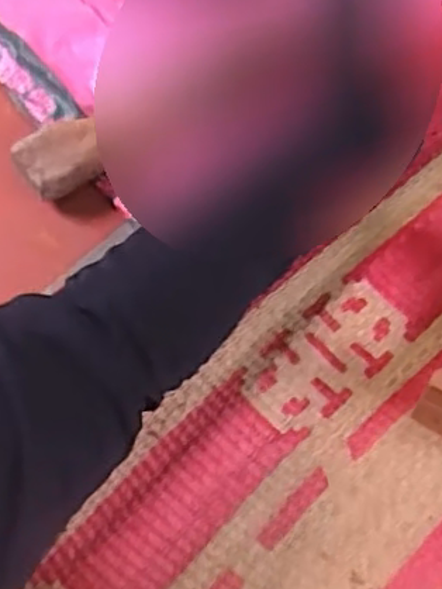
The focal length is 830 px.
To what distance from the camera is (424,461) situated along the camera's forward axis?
616 millimetres

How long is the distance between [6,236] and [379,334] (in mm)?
324

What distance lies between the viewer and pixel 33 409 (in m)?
0.486

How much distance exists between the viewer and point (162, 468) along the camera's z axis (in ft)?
2.003

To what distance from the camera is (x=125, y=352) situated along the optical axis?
0.522 metres

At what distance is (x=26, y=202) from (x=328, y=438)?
32.7 cm

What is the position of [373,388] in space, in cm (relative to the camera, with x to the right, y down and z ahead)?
(12.0, 7.4, 64.3)

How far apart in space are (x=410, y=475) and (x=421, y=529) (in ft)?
0.134

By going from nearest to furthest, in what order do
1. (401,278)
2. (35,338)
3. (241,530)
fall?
1. (35,338)
2. (241,530)
3. (401,278)

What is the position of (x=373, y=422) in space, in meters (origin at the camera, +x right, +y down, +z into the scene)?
(0.119, 0.099, 0.633)

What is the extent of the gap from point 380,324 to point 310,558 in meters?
0.192

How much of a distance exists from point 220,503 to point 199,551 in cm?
3.8

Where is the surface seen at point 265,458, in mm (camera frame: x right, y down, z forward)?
(34, 124, 618)

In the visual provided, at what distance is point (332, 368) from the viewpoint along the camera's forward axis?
2.109 ft

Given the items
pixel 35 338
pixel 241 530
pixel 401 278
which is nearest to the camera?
pixel 35 338

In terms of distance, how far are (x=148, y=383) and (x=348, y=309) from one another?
207mm

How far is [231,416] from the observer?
625mm

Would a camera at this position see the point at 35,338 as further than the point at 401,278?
No

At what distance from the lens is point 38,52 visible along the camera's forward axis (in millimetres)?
793

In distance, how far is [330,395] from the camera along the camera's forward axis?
2.089 feet

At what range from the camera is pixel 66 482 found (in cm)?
50.0
